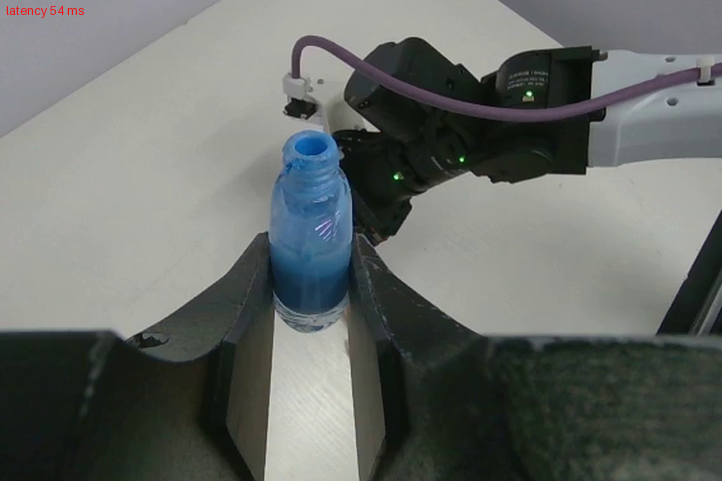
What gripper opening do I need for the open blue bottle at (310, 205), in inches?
Approximately 0.8 in.
